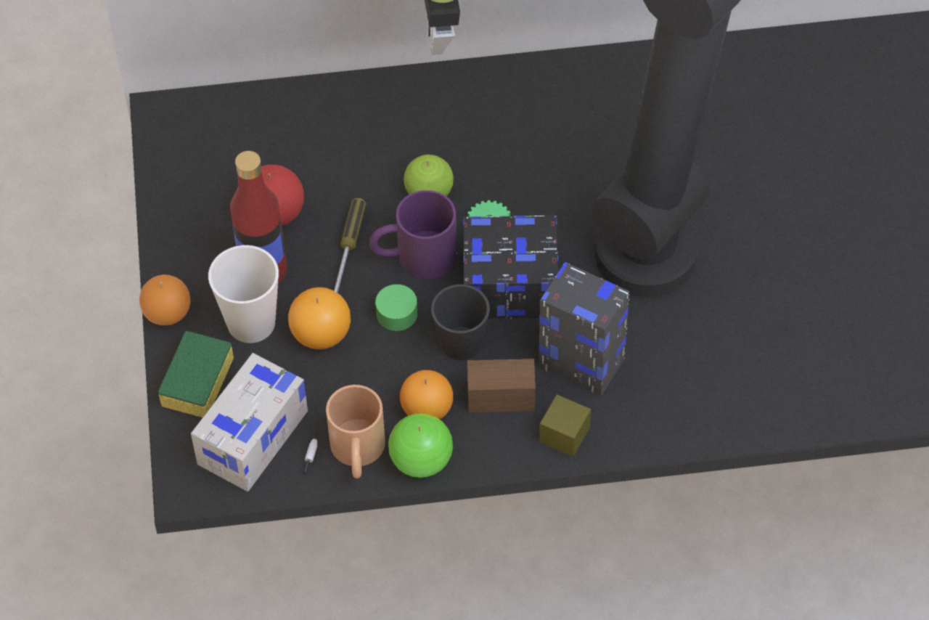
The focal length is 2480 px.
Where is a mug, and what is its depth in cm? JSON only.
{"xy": [422, 234], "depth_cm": 319.6}
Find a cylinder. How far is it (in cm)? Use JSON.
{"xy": [396, 307], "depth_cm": 310.6}
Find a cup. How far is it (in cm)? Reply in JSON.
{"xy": [460, 320], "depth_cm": 310.9}
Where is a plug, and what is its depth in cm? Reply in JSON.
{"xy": [310, 454], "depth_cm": 301.4}
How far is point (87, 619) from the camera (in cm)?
383.5
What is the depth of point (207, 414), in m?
2.970
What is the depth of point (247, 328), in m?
3.078
